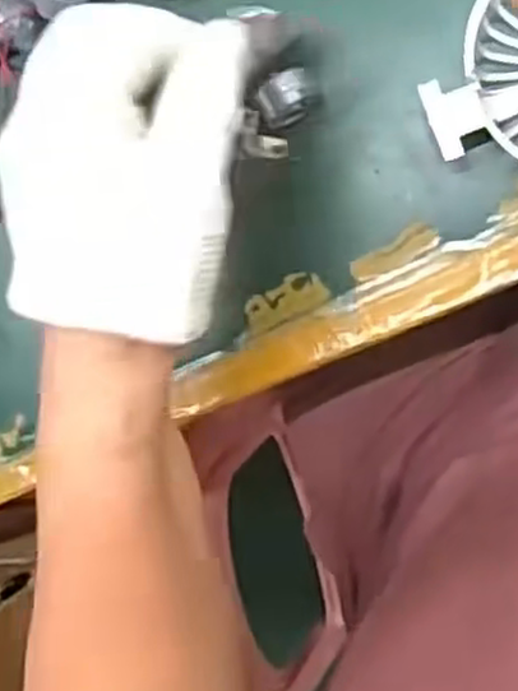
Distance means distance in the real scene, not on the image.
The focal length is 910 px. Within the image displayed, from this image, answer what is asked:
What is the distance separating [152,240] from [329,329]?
125mm

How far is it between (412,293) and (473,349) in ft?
0.360

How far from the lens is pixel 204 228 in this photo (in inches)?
10.09

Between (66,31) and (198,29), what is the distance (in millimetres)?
42

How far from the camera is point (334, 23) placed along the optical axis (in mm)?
355

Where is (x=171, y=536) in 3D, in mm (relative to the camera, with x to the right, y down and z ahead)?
(-28, 60, 311)

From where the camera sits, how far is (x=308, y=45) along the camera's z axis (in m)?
0.356

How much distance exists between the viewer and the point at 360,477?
478mm

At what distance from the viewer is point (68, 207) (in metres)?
0.260

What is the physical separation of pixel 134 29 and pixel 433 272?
15.0 cm

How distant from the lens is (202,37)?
259mm

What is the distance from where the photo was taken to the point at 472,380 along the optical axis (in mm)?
433

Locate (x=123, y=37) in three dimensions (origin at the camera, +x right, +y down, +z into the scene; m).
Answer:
(-0.041, -0.091, 0.263)

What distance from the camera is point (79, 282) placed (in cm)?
26.0

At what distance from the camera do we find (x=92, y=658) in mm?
309

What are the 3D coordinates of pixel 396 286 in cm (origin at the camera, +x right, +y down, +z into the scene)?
(5.4, -2.3, 35.3)
